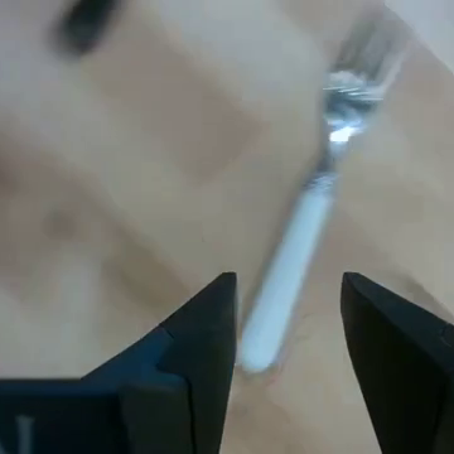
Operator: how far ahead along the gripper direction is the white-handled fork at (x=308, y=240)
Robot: ~3.3 in
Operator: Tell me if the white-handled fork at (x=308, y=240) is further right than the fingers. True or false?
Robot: True
